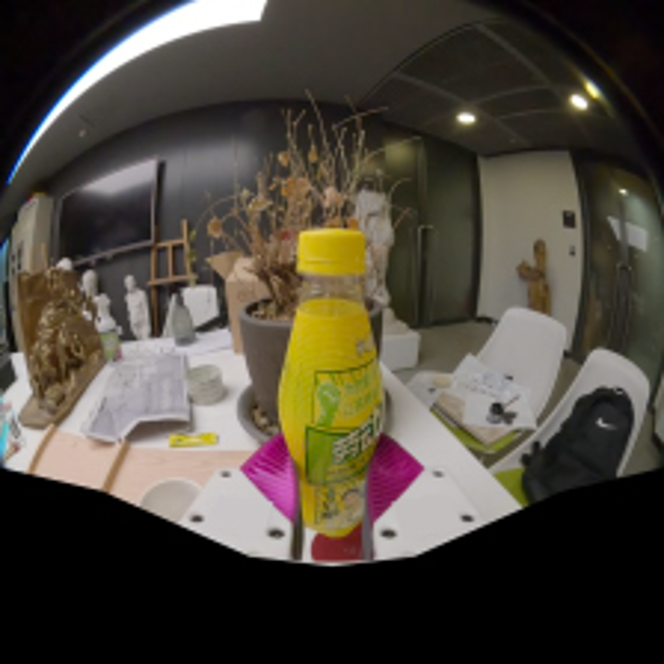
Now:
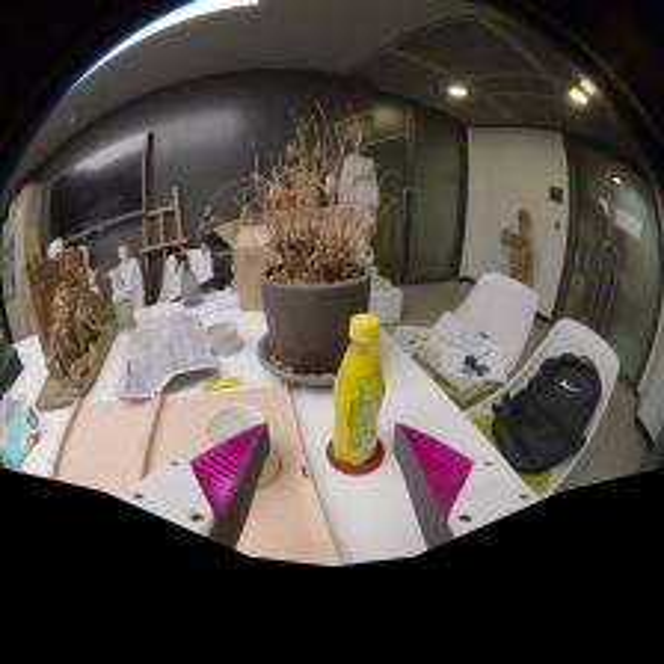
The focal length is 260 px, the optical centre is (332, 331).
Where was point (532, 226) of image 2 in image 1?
[547, 256]
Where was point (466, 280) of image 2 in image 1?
[484, 319]
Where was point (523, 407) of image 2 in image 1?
[556, 455]
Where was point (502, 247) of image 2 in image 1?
[519, 282]
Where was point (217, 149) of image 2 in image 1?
[228, 183]
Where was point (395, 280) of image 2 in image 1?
[412, 323]
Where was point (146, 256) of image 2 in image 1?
[154, 289]
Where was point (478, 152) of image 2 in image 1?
[491, 184]
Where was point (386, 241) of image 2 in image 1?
[402, 283]
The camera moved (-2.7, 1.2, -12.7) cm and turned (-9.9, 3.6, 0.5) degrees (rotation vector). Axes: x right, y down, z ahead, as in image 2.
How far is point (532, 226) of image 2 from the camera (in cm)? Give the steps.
Match in image 1: (547, 256)
Lens distortion: too large to triangulate
Estimated depth: about 234.9 cm
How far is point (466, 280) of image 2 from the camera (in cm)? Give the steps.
Match in image 1: (484, 319)
Lens distortion: too large to triangulate
Estimated depth: about 367.6 cm
